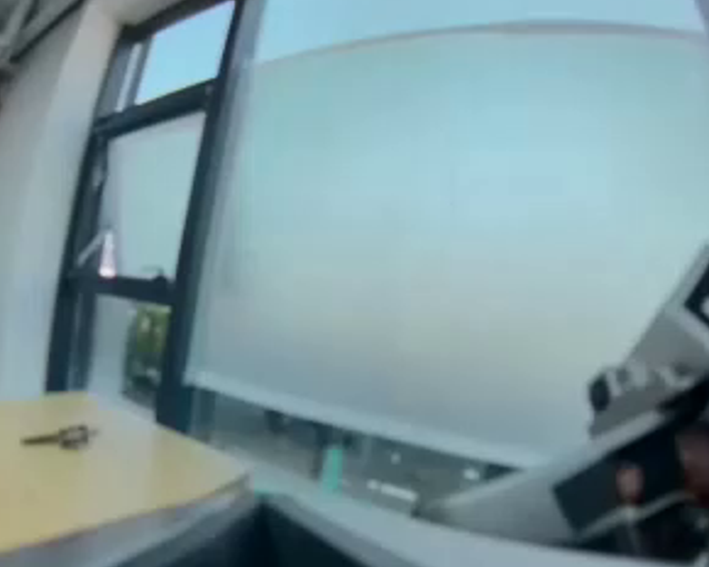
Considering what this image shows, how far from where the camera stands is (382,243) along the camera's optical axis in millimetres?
1108

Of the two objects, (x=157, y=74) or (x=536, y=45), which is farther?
(x=157, y=74)

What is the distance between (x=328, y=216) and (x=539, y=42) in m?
0.87

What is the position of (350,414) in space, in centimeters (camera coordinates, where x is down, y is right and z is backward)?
(38.3, -0.1, -105.5)

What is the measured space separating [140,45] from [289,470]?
8.000ft

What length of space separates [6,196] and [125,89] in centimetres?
94.1

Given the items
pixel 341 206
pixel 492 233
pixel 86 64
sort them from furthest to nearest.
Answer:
pixel 86 64 → pixel 341 206 → pixel 492 233

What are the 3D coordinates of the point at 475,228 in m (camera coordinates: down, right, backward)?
(-0.151, 0.333, -1.031)

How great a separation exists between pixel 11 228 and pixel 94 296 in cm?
58.1

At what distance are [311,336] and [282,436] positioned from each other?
1.331 ft

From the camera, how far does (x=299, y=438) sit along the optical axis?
1204 mm

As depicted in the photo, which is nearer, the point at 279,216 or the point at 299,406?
the point at 299,406

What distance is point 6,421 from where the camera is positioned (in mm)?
512

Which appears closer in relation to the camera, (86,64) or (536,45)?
(536,45)

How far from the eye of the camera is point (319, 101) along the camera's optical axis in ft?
4.13

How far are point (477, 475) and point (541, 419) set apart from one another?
245 millimetres

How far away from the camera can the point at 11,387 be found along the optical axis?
1252mm

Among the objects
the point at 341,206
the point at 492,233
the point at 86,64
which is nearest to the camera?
the point at 492,233

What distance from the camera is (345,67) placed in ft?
4.09

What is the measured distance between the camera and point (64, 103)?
4.745 feet

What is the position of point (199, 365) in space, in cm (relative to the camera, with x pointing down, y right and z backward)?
(29.9, -55.5, -123.0)

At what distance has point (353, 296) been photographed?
111.3 centimetres

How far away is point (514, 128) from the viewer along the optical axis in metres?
1.04
